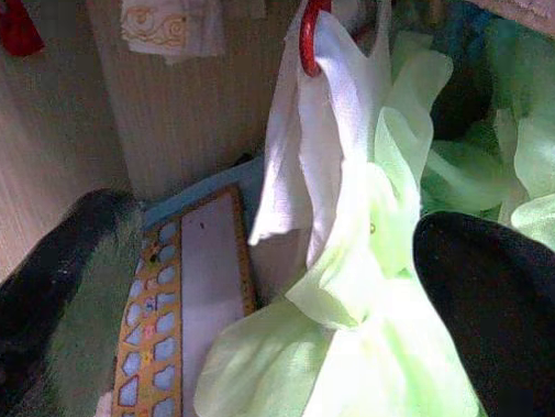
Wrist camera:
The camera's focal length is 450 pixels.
Find the depth of the spot at (x=364, y=188). Report lengths in cm. Tell me briefly.
=> 24.7 centimetres, roughly.
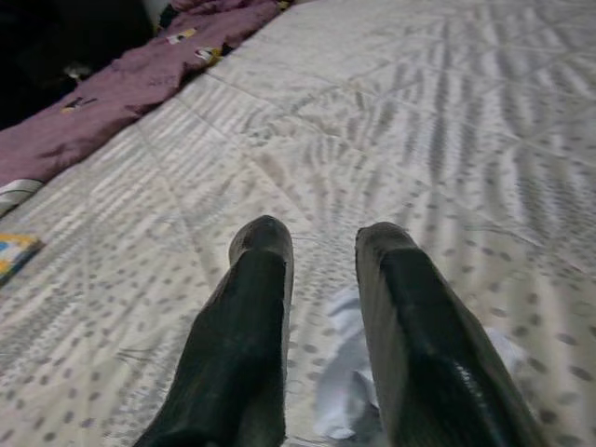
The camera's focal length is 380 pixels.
Find the depth of the spot at (x=368, y=231). Report lengths in cm. Tell me briefly.
=> 10.4 centimetres, roughly.
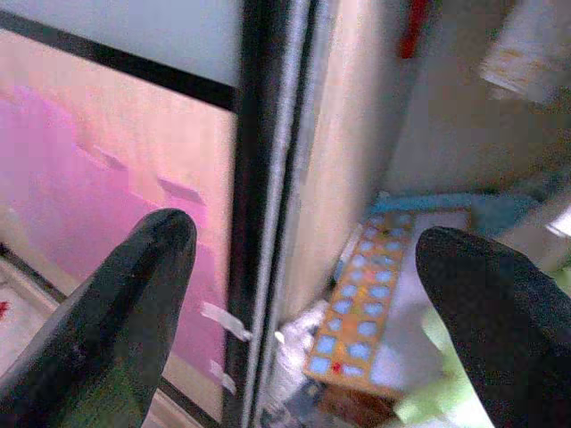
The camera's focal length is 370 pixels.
Find the depth of the spot at (x=320, y=350). Report lengths in cm. Tell me briefly.
=> 57.6 centimetres, roughly.
